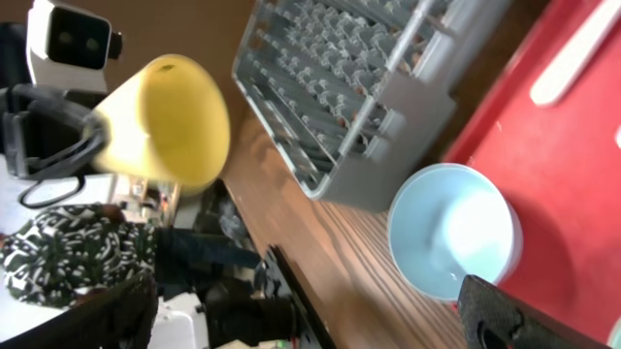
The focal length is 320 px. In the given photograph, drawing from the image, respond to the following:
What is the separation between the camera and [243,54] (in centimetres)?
68.9

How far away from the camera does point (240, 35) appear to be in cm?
80.2

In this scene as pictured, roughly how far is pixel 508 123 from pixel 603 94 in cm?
6.6

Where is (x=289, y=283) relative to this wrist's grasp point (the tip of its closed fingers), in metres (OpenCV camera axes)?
(-0.029, 0.145, 0.418)

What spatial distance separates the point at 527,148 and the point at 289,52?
1.600 ft

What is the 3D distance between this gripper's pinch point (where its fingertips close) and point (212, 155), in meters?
0.170

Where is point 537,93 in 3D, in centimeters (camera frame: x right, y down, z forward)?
(19.8, -6.9, 26.9)

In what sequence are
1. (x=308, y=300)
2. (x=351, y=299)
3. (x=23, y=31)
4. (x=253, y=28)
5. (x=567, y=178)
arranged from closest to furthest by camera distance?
1. (x=567, y=178)
2. (x=23, y=31)
3. (x=351, y=299)
4. (x=308, y=300)
5. (x=253, y=28)

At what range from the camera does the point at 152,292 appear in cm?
9.3

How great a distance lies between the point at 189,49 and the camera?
774mm

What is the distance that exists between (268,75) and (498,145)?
0.407 meters

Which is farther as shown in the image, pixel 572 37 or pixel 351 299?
pixel 351 299

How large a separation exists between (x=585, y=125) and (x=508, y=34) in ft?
0.391

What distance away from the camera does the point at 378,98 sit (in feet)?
0.997

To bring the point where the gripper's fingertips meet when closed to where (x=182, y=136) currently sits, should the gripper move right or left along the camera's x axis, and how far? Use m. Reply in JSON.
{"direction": "left", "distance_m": 0.093}

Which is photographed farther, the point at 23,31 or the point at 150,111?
the point at 23,31

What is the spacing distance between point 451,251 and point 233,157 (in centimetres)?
69.6

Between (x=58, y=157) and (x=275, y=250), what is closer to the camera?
(x=58, y=157)

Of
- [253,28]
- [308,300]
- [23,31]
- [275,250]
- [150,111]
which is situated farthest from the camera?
[253,28]

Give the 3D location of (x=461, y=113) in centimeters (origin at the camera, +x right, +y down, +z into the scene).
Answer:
(16.4, -6.4, 33.4)

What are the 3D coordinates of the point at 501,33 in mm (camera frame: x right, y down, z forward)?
(193, -140, 311)

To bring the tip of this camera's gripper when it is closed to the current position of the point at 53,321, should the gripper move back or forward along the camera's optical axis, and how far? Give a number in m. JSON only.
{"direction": "back", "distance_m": 0.031}

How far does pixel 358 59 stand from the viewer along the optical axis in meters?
0.471

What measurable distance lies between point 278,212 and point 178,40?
1.618 feet

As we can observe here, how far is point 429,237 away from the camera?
0.330 meters

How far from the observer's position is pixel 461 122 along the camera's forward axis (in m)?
0.332

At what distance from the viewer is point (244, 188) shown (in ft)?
2.608
